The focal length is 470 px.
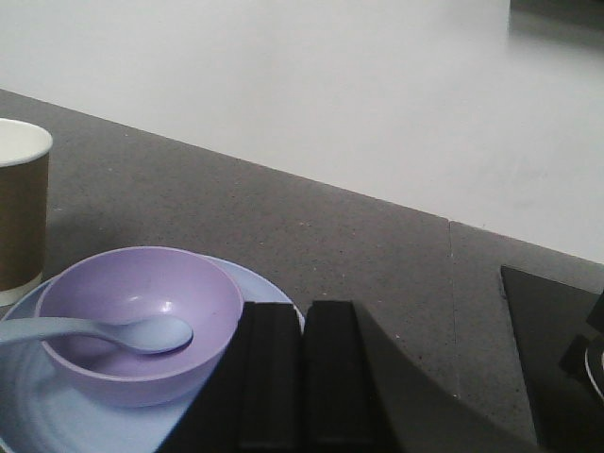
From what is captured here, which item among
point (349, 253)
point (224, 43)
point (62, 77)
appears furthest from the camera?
point (62, 77)

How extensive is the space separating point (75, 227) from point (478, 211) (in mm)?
513

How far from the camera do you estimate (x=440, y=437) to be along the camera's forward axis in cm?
6.4

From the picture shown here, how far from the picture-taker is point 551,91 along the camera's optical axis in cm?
58.1

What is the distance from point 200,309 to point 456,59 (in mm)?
444

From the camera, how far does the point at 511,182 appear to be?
0.636 meters

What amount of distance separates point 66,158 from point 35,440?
431mm

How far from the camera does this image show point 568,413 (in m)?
0.380

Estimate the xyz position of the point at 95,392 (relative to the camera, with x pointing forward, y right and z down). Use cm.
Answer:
(26.8, -11.7, 10.3)

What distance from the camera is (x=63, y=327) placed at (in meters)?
0.281

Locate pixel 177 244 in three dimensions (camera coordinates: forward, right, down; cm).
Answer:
(49.3, -13.0, 3.6)

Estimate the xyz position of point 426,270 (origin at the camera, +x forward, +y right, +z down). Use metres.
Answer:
(0.542, 0.143, 0.069)

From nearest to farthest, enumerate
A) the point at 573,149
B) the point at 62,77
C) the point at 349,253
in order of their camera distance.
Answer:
1. the point at 349,253
2. the point at 573,149
3. the point at 62,77

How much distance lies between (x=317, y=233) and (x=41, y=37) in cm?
54.6

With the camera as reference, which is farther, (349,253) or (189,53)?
(189,53)

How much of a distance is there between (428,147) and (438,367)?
334 mm

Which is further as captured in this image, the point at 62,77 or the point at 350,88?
the point at 62,77

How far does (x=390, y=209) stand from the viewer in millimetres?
666

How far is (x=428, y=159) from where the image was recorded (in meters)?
0.653

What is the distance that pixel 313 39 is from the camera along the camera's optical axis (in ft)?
2.068

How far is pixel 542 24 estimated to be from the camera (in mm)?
556

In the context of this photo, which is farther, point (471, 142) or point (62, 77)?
point (62, 77)

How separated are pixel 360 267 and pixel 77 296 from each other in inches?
11.44
